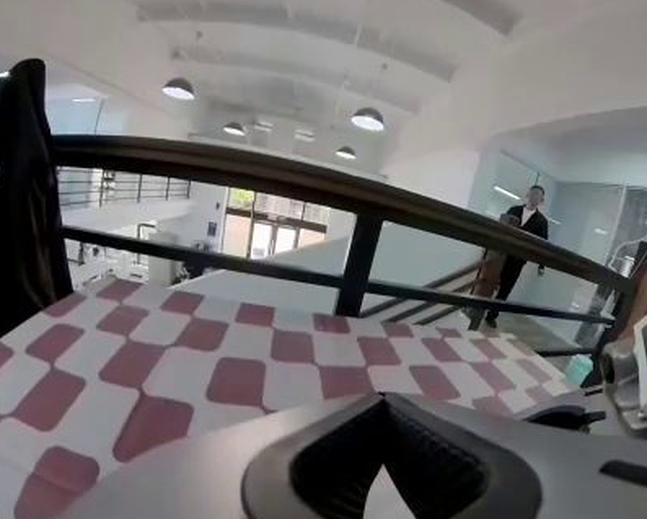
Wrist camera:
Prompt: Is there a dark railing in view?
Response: yes

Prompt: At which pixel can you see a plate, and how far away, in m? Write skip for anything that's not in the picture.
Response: skip

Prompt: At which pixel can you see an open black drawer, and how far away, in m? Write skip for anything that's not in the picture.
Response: skip

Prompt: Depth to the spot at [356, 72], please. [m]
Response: 4.35 m

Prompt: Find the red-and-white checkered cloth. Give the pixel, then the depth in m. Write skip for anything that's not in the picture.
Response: [186, 368], 0.29 m

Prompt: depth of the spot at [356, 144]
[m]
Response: 6.73 m

